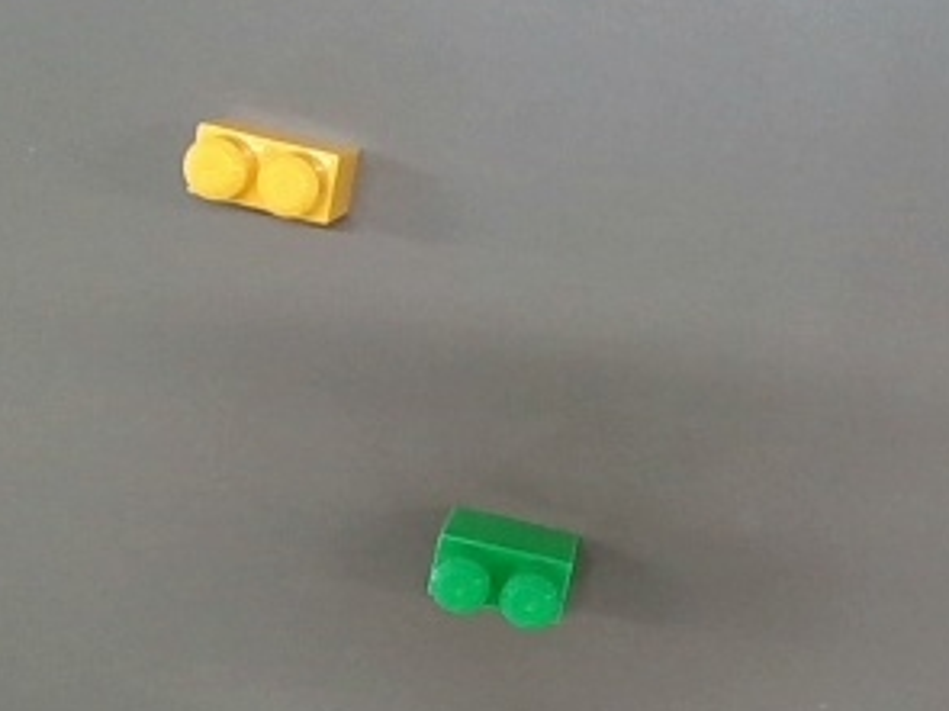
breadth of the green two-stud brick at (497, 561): 43 mm.
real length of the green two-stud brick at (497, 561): 64 mm.
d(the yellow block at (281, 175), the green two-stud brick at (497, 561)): 195 mm.
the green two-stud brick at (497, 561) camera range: 565 mm.
